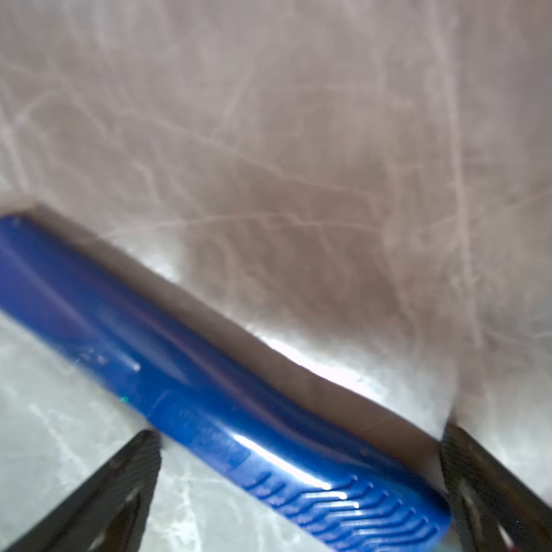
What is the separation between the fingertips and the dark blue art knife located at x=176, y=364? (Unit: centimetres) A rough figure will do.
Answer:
5 cm.
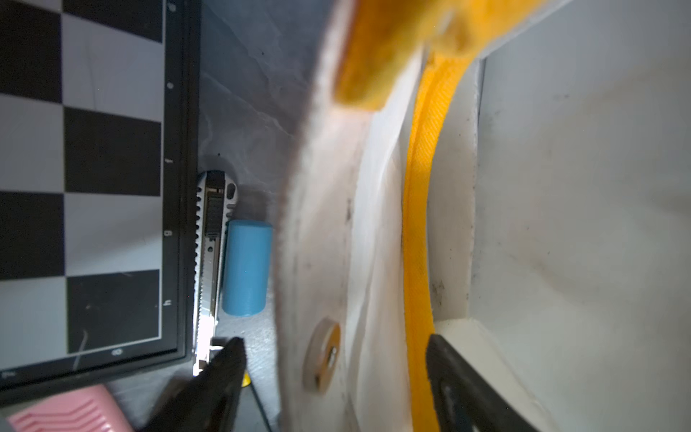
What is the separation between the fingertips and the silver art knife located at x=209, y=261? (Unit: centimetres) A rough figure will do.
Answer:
11 cm.
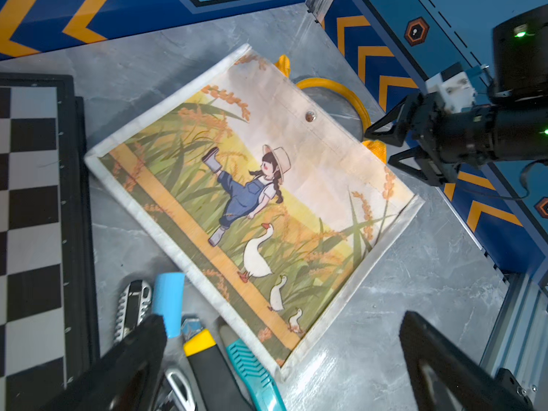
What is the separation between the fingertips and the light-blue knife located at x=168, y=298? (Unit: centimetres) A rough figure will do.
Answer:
21 cm.
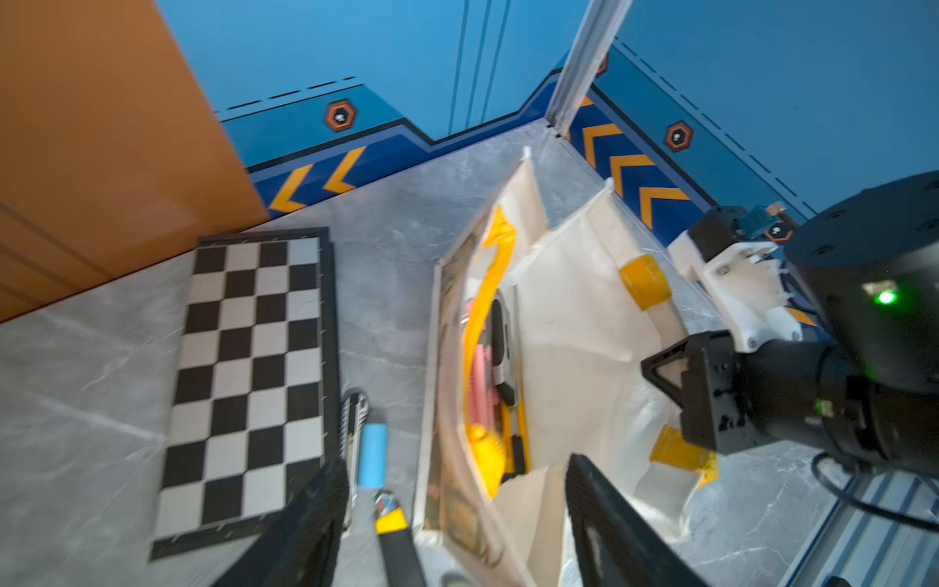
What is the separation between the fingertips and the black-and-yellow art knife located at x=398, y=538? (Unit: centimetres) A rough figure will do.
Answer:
32 cm.
